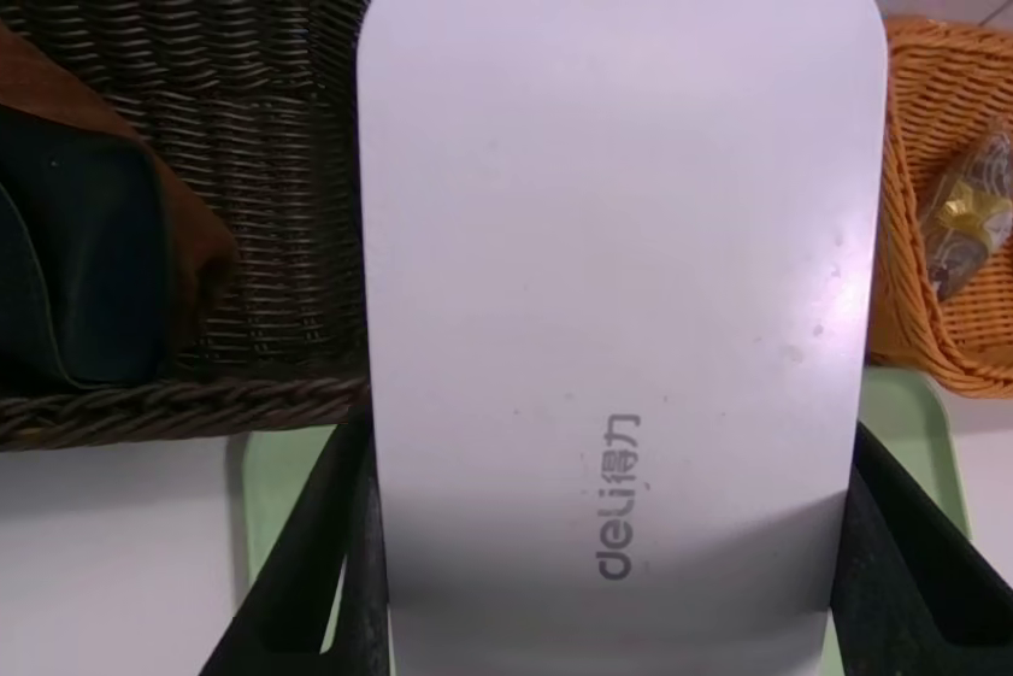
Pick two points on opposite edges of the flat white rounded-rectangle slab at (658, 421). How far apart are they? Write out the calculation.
Real size ≈ 6.5 cm
Endpoints: (372, 421), (855, 421)
Size in pixels = 855 − 372 = 483 px
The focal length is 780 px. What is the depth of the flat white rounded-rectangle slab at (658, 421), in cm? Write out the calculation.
Distance from the camera = focal length × real size / size in pixels = 780 × 6.5 / 483 = 10.5 cm
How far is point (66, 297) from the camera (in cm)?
21.1
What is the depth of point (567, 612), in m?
0.114
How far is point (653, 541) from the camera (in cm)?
11.0
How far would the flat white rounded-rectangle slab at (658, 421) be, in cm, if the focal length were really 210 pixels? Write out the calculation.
Distance from the camera = focal length × real size / size in pixels = 210 × 6.5 / 483 = 2.8 cm
